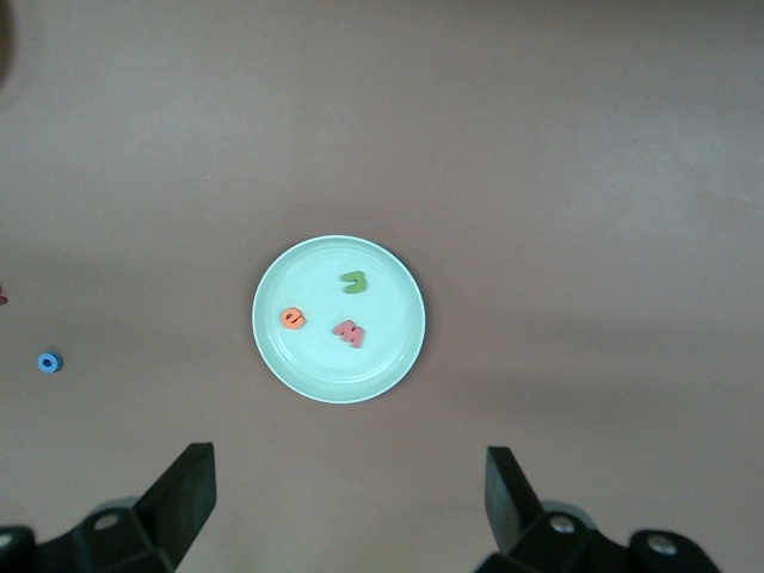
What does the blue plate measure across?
approximately 7.8 inches
